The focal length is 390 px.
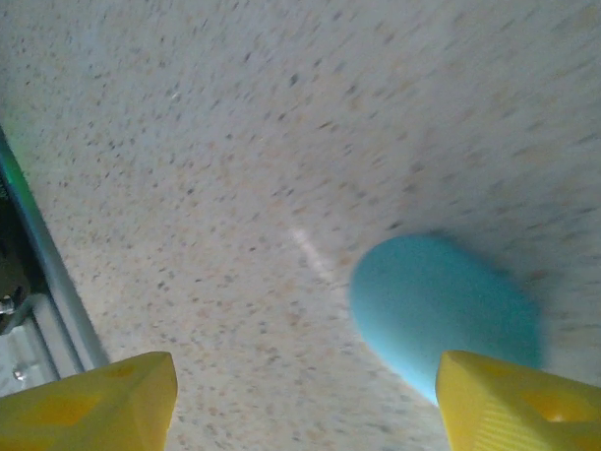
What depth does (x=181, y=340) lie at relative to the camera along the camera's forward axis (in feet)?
0.647

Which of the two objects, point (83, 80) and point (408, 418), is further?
point (83, 80)

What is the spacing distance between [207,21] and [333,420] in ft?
0.614

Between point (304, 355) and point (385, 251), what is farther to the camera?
point (304, 355)

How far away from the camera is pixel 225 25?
6.93 inches

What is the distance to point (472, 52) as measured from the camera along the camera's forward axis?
0.411ft

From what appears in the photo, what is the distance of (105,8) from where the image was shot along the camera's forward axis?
21.9 cm

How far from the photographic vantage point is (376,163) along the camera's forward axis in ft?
0.469

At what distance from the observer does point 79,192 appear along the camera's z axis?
238mm

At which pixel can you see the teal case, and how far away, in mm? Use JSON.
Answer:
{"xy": [442, 313], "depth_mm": 117}

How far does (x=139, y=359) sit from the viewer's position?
0.084 m

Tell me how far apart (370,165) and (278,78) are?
0.185 feet

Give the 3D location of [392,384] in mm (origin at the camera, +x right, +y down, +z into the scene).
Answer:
(34, 59, 143)

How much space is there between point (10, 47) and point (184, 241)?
218 millimetres

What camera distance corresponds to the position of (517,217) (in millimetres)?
121

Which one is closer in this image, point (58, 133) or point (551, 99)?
point (551, 99)

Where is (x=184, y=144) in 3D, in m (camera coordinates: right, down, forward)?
(-0.058, -0.040, 0.192)
